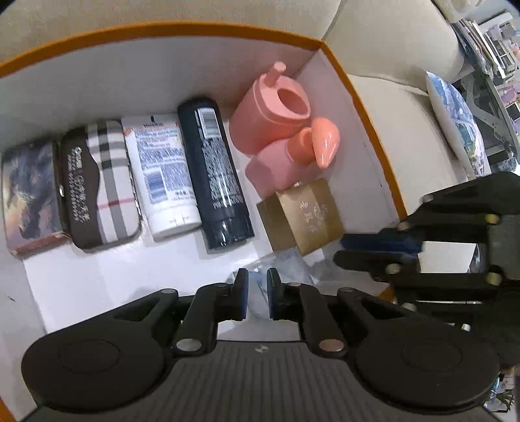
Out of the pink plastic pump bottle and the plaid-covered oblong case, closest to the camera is the plaid-covered oblong case.
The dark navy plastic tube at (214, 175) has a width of 3.8 cm.
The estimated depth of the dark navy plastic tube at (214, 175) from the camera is 18.8 cm.
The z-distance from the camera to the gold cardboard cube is 20.2 cm.
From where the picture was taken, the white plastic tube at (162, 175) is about 17.5 cm away.
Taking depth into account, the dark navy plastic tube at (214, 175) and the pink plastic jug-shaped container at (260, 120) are 5.9 cm apart.
